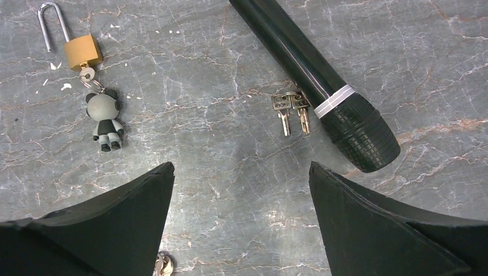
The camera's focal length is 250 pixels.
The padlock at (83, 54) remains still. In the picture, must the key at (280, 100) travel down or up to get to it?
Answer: up
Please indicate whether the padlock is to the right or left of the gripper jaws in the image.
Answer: left
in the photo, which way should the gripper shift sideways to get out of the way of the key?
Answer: left
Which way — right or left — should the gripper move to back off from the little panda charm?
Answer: right
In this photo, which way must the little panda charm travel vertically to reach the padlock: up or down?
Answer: up
